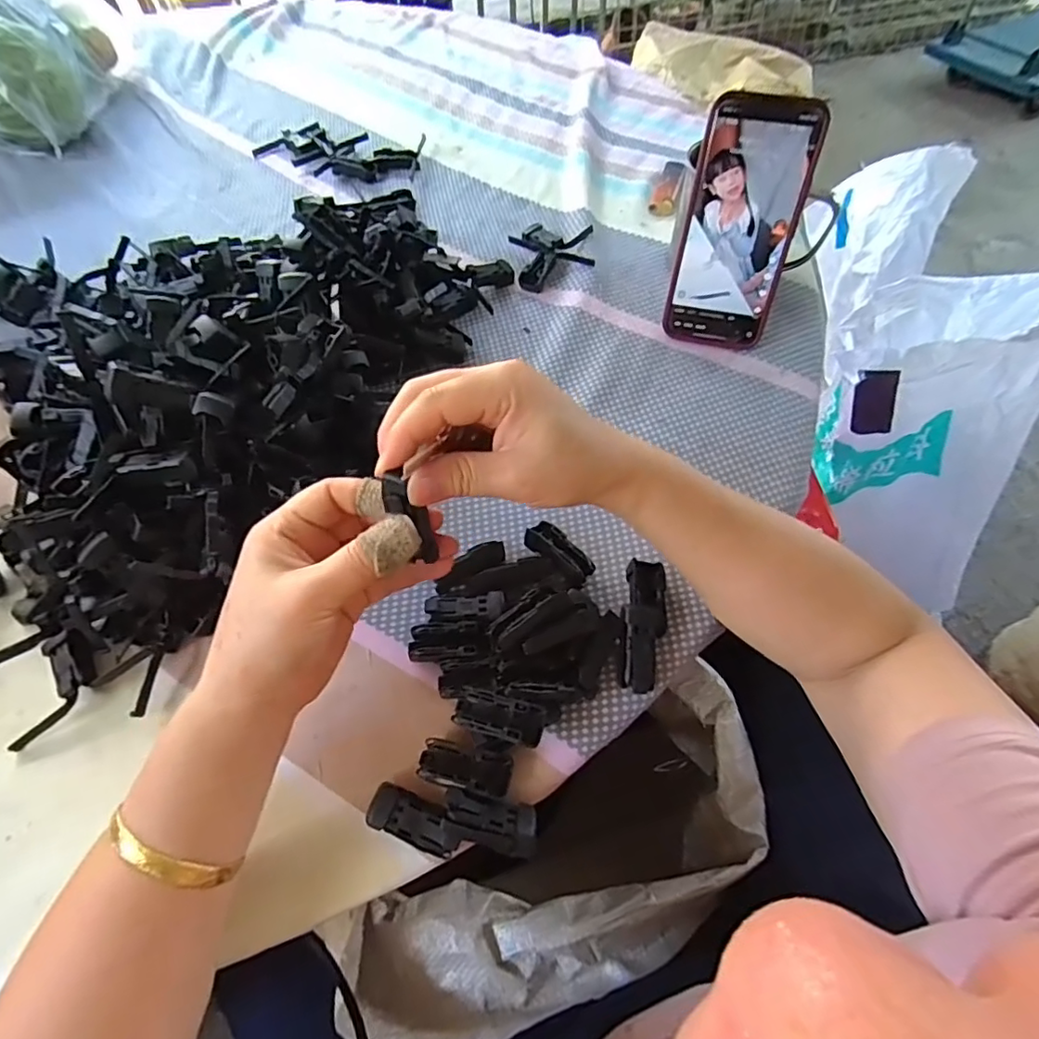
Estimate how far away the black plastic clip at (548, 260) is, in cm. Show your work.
Edge pixels: (508, 236), (589, 236)
Physical span across the line of sight ≈ 7.1 cm
Span in pixels = 589 - 508 = 81 px
Focal length ≈ 570 px
Depth = focal length · physical span / span in pixels = 570 · 7.1 / 81 = 50.0 cm
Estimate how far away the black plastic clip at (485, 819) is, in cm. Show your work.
Edge pixels: (445, 814), (536, 835)
Physical span across the line of sight ≈ 4.5 cm
Span in pixels = √((536 - 445)² + (835 - 814)²) = 93 px
Depth = focal length · physical span / span in pixels = 570 · 4.5 / 93 = 27.6 cm
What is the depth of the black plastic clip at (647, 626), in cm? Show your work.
Edge pixels: (643, 561), (643, 694)
Physical span across the line of sight ≈ 7.7 cm
Span in pixels = 694 - 561 = 133 px
Depth = focal length · physical span / span in pixels = 570 · 7.7 / 133 = 33.0 cm
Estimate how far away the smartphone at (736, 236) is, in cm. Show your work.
Edge pixels: (777, 94), (705, 343)
Physical span across the line of sight ≈ 18.6 cm
Span in pixels = √((777 - 705)² + (343 - 94)²) = 259 px
Depth = focal length · physical span / span in pixels = 570 · 18.6 / 259 = 40.9 cm
